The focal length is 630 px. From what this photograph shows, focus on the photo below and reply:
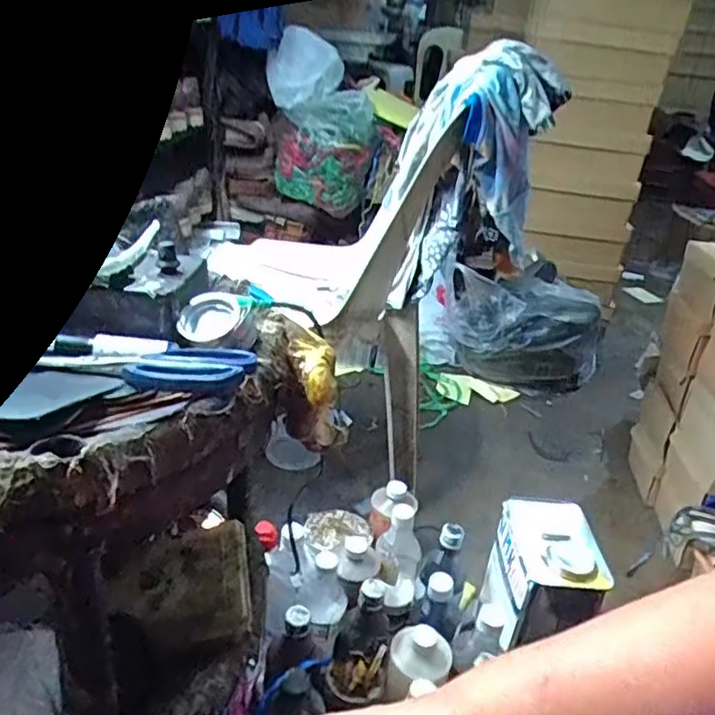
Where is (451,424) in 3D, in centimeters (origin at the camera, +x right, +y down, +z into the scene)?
(21.3, 15.1, 142.6)

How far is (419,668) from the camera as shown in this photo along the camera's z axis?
0.74 metres

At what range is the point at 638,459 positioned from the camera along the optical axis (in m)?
1.27

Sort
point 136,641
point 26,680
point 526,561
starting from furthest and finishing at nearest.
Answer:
point 526,561 → point 136,641 → point 26,680

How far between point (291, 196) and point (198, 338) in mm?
1386

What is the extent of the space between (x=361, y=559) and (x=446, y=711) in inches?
22.89

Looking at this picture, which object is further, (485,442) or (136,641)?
(485,442)

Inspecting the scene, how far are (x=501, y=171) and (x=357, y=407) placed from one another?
897 millimetres

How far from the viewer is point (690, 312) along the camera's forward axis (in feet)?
3.80

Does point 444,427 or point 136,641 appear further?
point 444,427

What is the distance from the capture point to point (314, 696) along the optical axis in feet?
2.26

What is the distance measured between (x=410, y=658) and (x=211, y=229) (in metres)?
1.29

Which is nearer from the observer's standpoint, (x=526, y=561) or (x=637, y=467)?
(x=526, y=561)

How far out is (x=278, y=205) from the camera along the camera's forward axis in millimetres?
1792

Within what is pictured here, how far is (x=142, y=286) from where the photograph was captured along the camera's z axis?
46.9 centimetres

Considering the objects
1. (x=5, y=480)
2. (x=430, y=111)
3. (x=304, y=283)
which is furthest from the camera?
(x=304, y=283)

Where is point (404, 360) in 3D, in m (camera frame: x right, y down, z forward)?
(0.077, 0.005, 1.043)

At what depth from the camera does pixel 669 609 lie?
29.9cm

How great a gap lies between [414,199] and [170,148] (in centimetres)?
98.3

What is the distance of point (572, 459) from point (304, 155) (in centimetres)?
102.1

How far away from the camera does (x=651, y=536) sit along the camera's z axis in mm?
1187

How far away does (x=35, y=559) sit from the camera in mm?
353

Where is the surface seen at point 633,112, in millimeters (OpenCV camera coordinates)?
(679, -602, 1557)
